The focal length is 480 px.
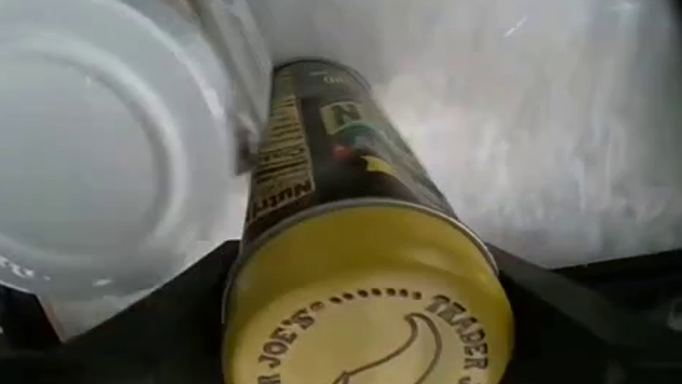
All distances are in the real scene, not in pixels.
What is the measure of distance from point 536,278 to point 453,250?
23 mm

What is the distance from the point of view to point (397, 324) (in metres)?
0.07

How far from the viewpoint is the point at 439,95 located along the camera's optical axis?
175 millimetres

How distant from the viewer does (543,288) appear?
8.1 cm

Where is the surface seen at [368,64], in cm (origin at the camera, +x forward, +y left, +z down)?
(16.6, -0.9, -4.4)

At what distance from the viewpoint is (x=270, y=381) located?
2.89 inches

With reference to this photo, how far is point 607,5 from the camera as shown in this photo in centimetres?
16.5

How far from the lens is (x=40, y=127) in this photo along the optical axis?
59mm

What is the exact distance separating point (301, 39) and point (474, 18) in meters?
0.06

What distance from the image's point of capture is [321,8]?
0.511ft

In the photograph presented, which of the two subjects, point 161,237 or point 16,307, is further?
point 16,307

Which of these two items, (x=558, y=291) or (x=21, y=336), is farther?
(x=21, y=336)

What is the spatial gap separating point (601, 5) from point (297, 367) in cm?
15.9

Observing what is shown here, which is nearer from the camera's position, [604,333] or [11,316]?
[604,333]

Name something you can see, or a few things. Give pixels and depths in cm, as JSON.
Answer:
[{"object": "white-lidded jar", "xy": [55, 132], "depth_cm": 6.0}, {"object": "yellow-lidded jar", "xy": [363, 316], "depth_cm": 7.0}]

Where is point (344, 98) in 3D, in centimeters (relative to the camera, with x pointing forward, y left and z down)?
(12.3, -0.1, -2.4)

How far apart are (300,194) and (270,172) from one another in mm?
16

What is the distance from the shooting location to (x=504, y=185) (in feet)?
0.64
